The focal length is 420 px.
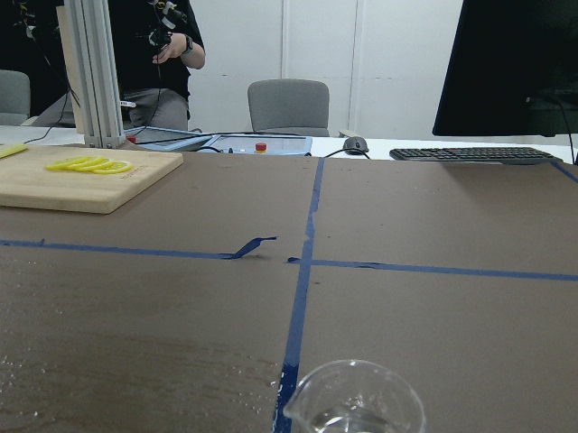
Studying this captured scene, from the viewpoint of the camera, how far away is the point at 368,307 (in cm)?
33.1

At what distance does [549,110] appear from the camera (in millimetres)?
814

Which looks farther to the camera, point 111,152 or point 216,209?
point 111,152

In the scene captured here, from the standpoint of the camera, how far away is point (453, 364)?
27.2 cm

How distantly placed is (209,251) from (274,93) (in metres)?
1.837

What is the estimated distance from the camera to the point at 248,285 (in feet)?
1.171

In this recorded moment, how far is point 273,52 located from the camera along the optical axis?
8.159 ft

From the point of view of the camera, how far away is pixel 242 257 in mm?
404

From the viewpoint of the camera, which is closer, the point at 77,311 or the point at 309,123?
the point at 77,311

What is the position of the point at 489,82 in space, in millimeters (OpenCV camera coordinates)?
(364, -242, 759)

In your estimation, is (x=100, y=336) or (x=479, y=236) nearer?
(x=100, y=336)

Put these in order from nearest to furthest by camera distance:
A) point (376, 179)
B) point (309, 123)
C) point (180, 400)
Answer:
point (180, 400)
point (376, 179)
point (309, 123)

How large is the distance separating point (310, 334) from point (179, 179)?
40.2 centimetres

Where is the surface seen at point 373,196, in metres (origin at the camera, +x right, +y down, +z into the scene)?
(0.115, -0.026, 0.576)

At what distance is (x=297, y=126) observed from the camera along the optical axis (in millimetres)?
2211

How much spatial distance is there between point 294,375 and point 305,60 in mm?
2452

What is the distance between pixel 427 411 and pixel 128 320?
21.2cm

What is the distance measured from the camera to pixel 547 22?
2.392 ft

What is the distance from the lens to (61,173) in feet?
1.915

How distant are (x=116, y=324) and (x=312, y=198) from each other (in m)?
0.317

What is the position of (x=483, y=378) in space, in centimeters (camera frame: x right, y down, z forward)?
(12.1, 10.3, 26.1)

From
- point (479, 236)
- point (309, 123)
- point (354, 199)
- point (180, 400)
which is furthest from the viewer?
point (309, 123)

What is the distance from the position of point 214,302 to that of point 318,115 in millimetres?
1995
